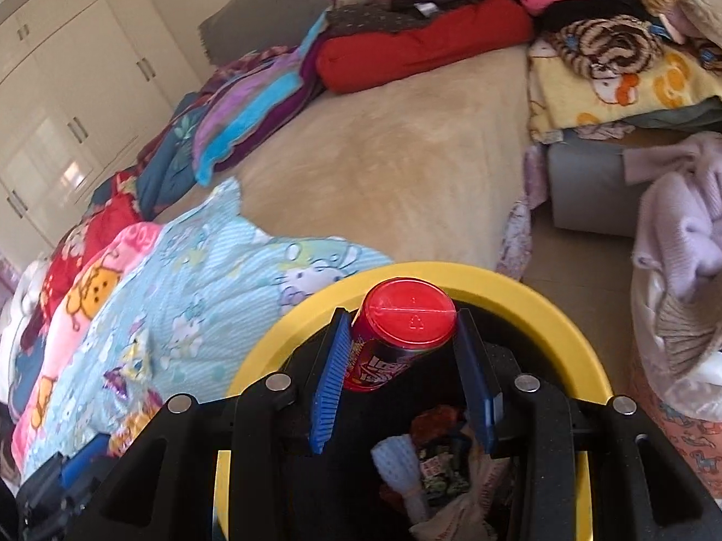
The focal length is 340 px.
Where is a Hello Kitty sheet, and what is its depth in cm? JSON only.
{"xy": [178, 324], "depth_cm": 36.9}
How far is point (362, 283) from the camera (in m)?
0.26
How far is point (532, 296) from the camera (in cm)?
19.3
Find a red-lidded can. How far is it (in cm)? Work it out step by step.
Pixel: (406, 317)
Edge pixels: (366, 296), (410, 363)
Size in pixels = sqrt((410 - 366)**2 + (363 - 296)**2) = 80 px
True size ~ 2.8 cm
Depth = focal length * true size / size in pixels = 340 * 2.8 / 80 = 11.9 cm
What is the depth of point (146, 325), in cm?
40.0
